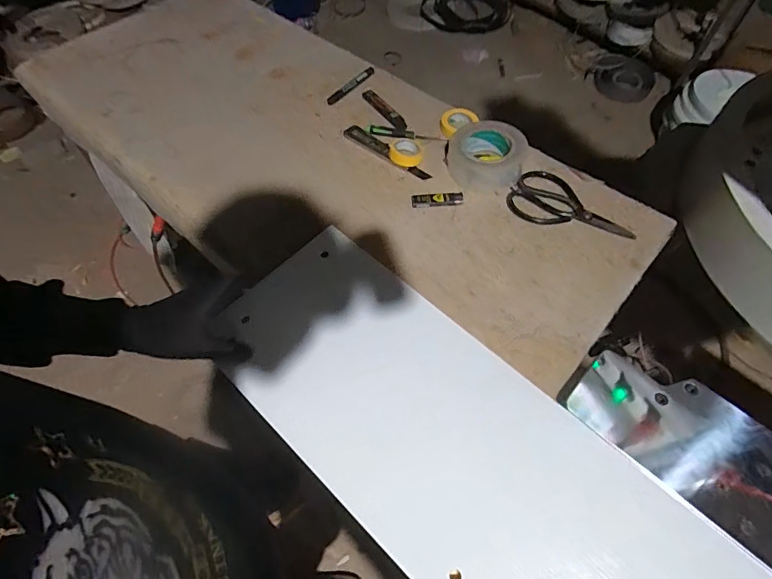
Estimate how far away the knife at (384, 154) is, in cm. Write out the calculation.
Edges: (346, 128), (432, 177)
Real size across the view: about 17.3 cm
Apparent size = sqrt((432 - 346)^2 + (177 - 128)^2) = 99 px
Focal length: about 440 px
Distance from the camera = focal length * real size / apparent size = 440 * 17.3 / 99 = 76.9 cm
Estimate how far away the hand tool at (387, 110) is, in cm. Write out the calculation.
Edges: (364, 91), (406, 129)
Real size across the view: about 10.7 cm
Apparent size = sqrt((406 - 364)^2 + (129 - 91)^2) = 57 px
Distance from the camera = focal length * real size / apparent size = 440 * 10.7 / 57 = 82.6 cm
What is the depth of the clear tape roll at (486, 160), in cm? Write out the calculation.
Edges: (445, 155), (527, 155)
Real size across the view: about 13.6 cm
Apparent size = 527 - 445 = 82 px
Distance from the camera = focal length * real size / apparent size = 440 * 13.6 / 82 = 73.0 cm
